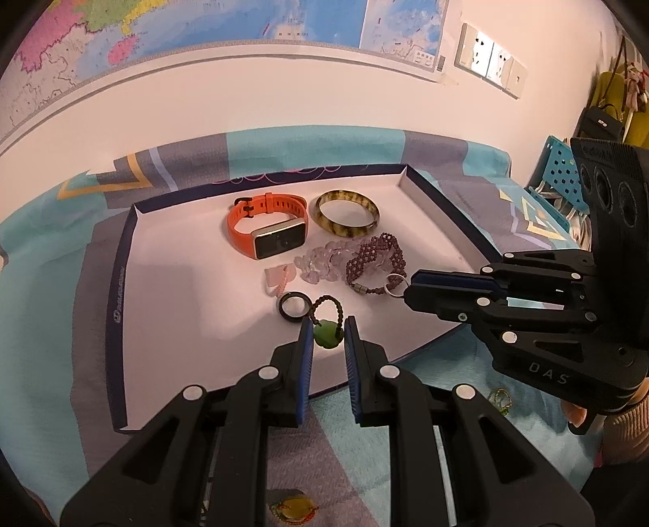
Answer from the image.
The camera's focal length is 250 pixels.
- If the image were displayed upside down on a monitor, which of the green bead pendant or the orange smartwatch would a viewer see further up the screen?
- the green bead pendant
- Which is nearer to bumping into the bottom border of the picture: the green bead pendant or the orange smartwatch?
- the green bead pendant
